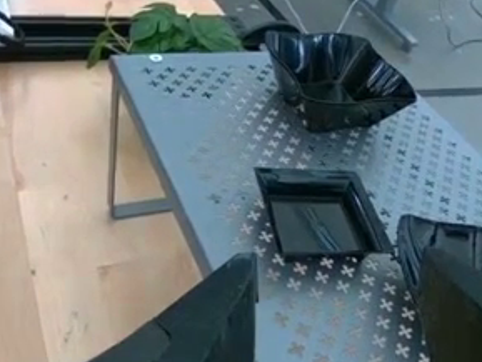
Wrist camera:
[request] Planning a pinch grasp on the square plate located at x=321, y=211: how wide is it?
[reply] Somewhere near 6 cm.
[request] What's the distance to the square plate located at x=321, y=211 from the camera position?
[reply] 30 cm.
